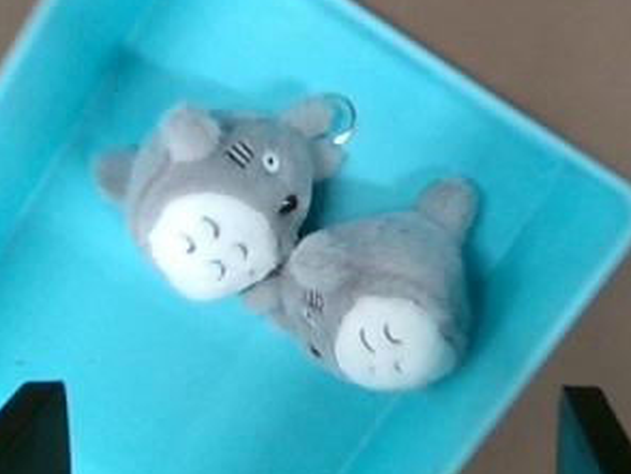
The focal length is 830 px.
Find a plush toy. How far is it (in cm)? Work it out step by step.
Position in the image: (370, 292)
Edge pixels: (348, 221), (417, 387)
Span in pixels = sqrt((417 - 348)^2 + (387 - 221)^2) = 180 px
True span ≈ 8.1 cm
Depth = focal length * true span / span in pixels = 830 * 8.1 / 180 = 37.4 cm
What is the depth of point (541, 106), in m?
0.42
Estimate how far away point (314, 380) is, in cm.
44.4
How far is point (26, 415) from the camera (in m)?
0.14
